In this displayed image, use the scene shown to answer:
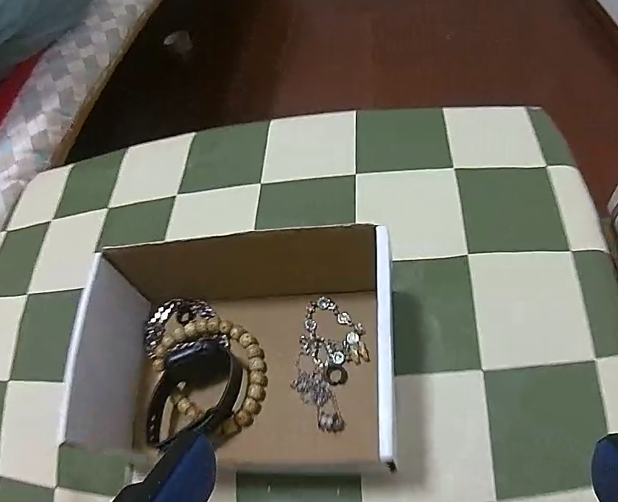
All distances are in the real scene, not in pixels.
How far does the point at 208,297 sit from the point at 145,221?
4.46 inches

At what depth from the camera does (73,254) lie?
0.374 metres

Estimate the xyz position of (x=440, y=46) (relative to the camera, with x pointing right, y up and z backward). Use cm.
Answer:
(34.0, 59.0, -115.6)

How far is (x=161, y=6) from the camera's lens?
5.436ft

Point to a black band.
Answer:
(200,377)

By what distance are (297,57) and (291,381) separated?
114.8 cm

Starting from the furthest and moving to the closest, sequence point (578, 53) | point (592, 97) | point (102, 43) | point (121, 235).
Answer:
point (578, 53) → point (592, 97) → point (102, 43) → point (121, 235)

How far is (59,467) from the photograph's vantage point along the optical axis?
0.272 metres

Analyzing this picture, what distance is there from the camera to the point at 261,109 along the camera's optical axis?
1123 mm

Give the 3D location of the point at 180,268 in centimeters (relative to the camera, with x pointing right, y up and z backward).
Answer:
(-8.2, -0.9, -27.8)

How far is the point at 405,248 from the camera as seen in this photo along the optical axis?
0.306 metres

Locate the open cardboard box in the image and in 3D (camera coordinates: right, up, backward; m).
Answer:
[381,337], at (0.033, -0.039, -0.201)

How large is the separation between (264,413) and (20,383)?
22.9 cm

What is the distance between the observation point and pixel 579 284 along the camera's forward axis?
0.868ft

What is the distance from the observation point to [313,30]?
1.302 metres

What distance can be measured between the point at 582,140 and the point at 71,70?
3.416 feet

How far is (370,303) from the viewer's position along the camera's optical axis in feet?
0.943

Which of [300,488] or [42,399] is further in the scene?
[42,399]

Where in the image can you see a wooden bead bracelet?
(252, 359)

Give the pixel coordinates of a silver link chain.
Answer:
(178, 313)

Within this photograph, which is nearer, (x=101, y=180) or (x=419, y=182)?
(x=419, y=182)
